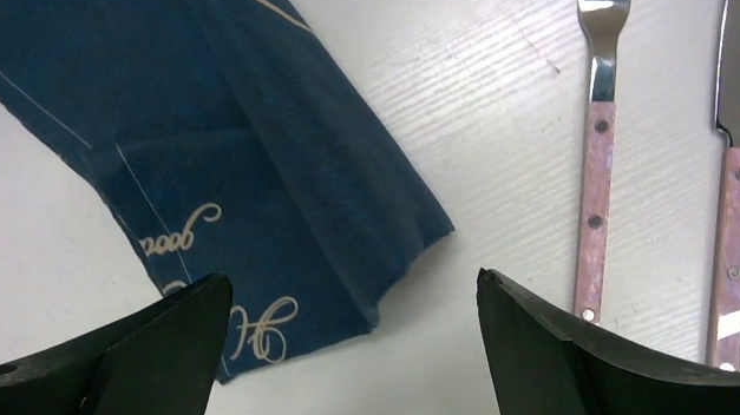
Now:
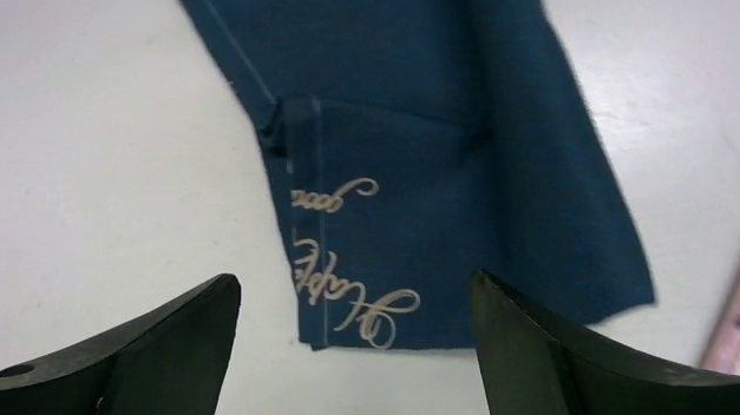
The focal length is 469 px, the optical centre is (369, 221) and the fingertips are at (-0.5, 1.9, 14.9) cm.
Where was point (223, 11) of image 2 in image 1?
[27, 86]
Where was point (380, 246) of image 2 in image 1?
[244, 265]
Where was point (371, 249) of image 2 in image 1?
[236, 270]
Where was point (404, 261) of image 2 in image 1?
[271, 271]
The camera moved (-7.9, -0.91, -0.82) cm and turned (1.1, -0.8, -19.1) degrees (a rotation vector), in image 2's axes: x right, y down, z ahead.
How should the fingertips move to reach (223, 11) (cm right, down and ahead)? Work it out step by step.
Match in image 1: (27, 86)
Lens distortion: small
Without the rotation = (27, 86) rotated by (-1.1, 0.8, 19.1) degrees = (100, -5)
Parallax in x = 100 - 223 = -123 px
Pixels from centre = 100 - 369 = -269 px
Depth = (focal length * move right - pixels from centre * move ahead) / parallax = (469 * (-7.9) - (-269) * (-0.82)) / (-123) = (-3705.1 - 220.58) / (-123) = -3925.68 / (-123) = 31.9 cm
Right of the camera: about -10.1 cm
Down from the camera: about -14.5 cm
From the fingertips = (right, down, depth) - fingertips = (-10.1, -14.5, 31.9) - (-0.5, 1.9, 14.9) = (-9.6, -16.4, 17.0) cm
Would the fingertips close on that exact spot? no
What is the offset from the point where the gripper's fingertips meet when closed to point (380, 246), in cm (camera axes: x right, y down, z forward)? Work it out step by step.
Match in image 1: (244, 265)
Lens distortion: small
Without the rotation = (244, 265) rotated by (-1.1, 0.8, 19.1) degrees = (242, 232)
Parallax in x = 242 - 380 = -138 px
Pixels from centre = 242 - 369 = -127 px
Depth = (focal length * move right - pixels from centre * move ahead) / parallax = (469 * (-7.9) - (-127) * (-0.82)) / (-138) = (-3705.1 - 104.14) / (-138) = -3809.24 / (-138) = 27.6 cm
Right of the camera = (x - centre x) * depth / focal length = (380 - 369) * 27.6 / 469 = 0.6 cm
Down from the camera = (y - centre y) * depth / focal length = (246 - 221) * 27.6 / 469 = 1.5 cm
From the fingertips = (right, down, depth) - fingertips = (0.6, 1.5, 27.6) - (-0.5, 1.9, 14.9) = (1.1, -0.4, 12.7) cm
Would the fingertips close on that exact spot? no
